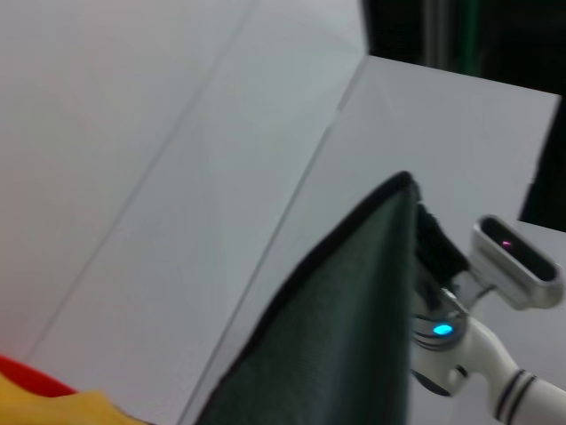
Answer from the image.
range the spot at pixel column 91, row 185 to the spot at pixel column 350, row 45 (inches): 29.1
estimated depth of the spot at pixel column 507, row 190 (inches): 39.9
farther item, the spot at pixel column 29, row 80 vs the spot at pixel column 91, row 185: spot at pixel column 91, row 185
the spot at pixel column 366, row 100/the spot at pixel column 291, row 84 farther from lens: spot at pixel column 366, row 100
the spot at pixel column 350, row 45 camera distance (inches): 45.5
the spot at pixel column 293, row 197 depth (inches): 41.0
the spot at pixel column 293, row 197 ↔ the spot at pixel column 507, row 190 distance (inches): 15.6
